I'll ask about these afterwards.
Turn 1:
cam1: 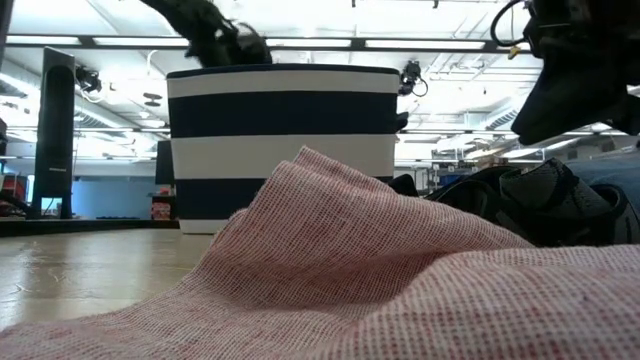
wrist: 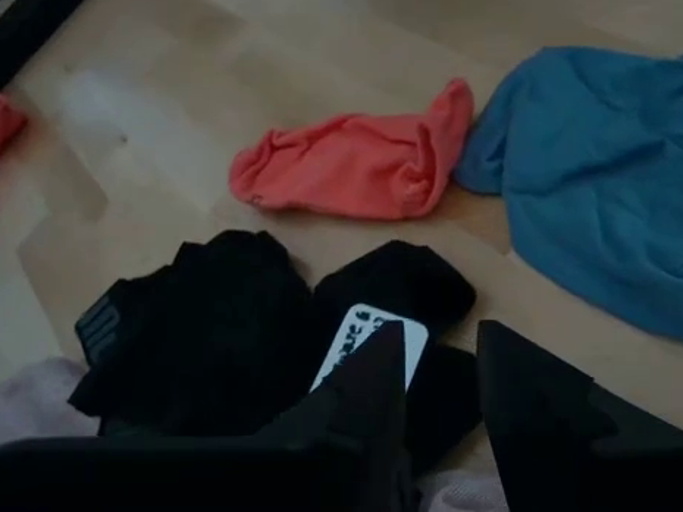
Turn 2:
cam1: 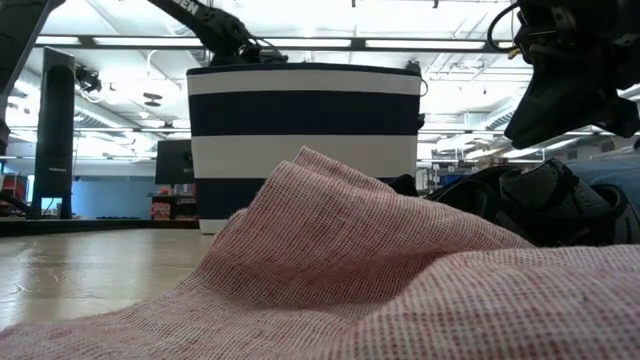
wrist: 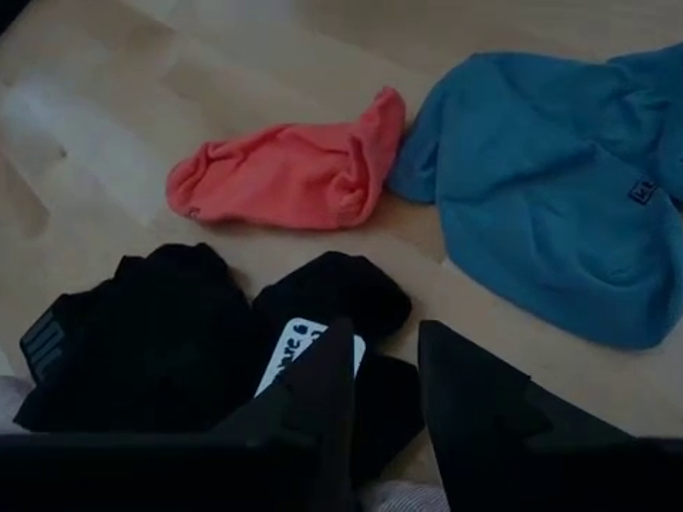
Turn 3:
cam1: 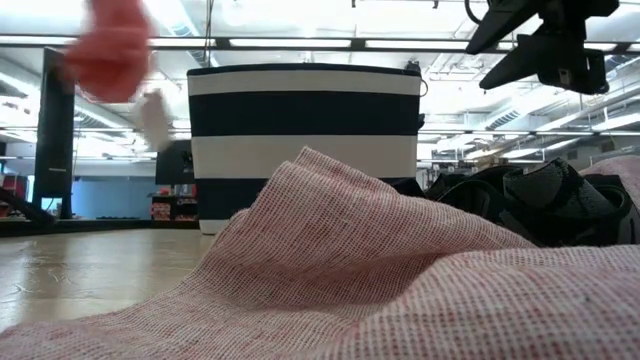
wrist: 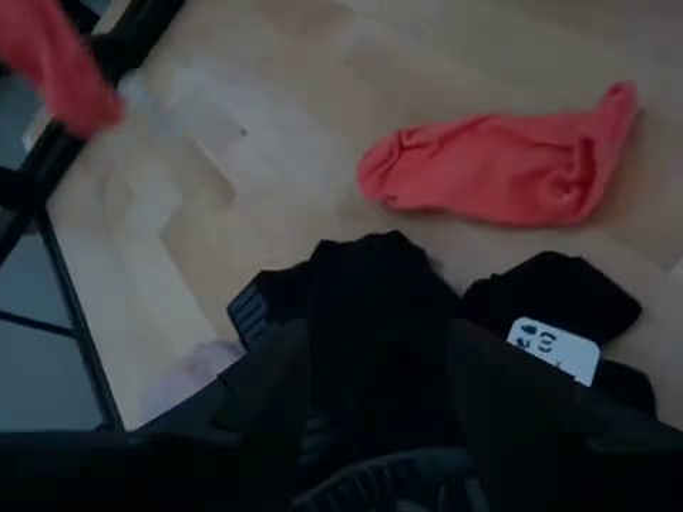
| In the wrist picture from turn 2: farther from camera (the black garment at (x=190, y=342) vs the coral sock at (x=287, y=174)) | coral sock |
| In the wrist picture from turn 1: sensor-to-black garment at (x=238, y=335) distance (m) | 0.220 |
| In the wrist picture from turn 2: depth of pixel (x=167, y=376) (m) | 0.202 |
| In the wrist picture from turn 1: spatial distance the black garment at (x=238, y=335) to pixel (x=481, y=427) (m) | 0.113 |
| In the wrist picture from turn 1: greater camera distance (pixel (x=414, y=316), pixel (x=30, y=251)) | pixel (x=30, y=251) |
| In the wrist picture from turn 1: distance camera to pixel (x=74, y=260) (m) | 0.370 |
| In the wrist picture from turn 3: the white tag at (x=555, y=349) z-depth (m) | 0.195 |
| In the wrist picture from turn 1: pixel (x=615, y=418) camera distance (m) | 0.058 |
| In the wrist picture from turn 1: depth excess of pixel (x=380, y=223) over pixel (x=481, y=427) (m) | 0.066 |
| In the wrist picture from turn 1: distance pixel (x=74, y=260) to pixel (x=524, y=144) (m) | 0.325 |
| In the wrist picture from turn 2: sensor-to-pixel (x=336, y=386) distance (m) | 0.072 |
